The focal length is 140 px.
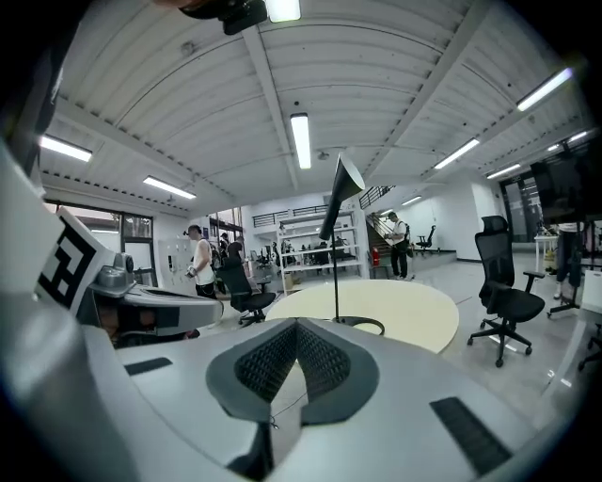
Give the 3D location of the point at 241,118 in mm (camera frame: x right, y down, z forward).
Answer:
(-752, -1672, 1437)

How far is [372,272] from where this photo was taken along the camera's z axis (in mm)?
3432

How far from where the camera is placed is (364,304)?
2.364 feet

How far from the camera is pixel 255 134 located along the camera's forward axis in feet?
5.87

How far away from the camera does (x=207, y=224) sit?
5403mm

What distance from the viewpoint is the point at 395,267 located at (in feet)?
10.53

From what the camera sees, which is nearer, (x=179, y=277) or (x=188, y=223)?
(x=179, y=277)

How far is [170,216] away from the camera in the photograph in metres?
3.76

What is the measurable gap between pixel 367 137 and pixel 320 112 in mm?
1090

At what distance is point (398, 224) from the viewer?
9.914 feet

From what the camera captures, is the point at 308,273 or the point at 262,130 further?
the point at 308,273

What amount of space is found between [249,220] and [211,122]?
5546 mm

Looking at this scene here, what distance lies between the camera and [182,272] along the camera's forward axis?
11.143ft

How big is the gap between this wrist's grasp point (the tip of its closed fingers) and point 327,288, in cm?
108.6

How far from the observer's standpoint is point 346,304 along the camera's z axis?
2.531ft

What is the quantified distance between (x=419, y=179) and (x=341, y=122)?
349.5 cm

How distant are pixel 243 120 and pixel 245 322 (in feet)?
9.90

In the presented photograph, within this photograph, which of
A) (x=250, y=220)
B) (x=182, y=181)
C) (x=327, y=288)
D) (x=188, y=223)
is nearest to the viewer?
(x=327, y=288)

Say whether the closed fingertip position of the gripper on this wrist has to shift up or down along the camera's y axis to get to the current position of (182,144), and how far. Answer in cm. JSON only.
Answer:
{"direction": "up", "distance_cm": 158.6}

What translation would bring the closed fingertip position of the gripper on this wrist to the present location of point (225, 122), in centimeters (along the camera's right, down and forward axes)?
(-97.4, -169.5, 133.5)

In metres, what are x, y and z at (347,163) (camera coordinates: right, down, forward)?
(0.166, -0.278, 0.432)

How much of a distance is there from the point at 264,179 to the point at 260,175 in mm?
208

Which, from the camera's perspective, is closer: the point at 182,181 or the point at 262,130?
the point at 262,130

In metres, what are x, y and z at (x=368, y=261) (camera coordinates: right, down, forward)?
(1.806, 0.416, 3.471)

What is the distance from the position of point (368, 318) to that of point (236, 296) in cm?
169.2

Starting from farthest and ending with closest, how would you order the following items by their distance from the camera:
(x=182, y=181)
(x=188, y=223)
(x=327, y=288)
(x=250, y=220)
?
(x=250, y=220), (x=188, y=223), (x=182, y=181), (x=327, y=288)

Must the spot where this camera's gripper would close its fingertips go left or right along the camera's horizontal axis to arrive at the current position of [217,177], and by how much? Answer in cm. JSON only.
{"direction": "left", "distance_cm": 178.9}
